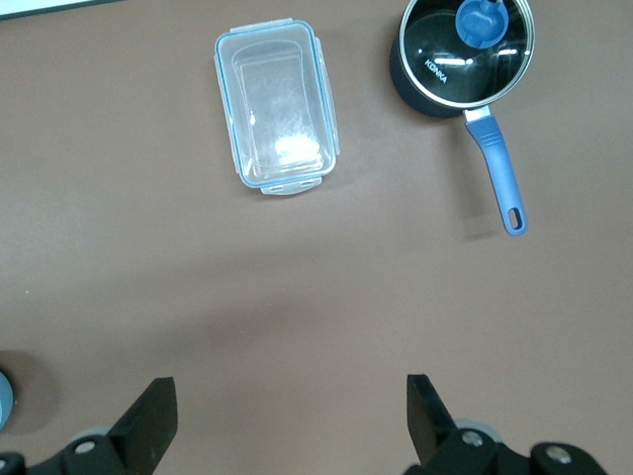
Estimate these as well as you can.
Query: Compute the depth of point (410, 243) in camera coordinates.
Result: 59.5 centimetres
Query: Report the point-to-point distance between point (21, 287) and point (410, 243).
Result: 59.8 centimetres
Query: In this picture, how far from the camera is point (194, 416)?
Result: 61.3 centimetres
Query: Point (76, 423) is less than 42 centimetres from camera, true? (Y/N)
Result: N
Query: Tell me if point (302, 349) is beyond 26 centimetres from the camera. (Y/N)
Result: Y
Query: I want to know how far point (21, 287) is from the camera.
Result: 59.6 centimetres
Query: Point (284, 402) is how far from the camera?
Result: 61.2 centimetres
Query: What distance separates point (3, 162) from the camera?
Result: 58.1 centimetres
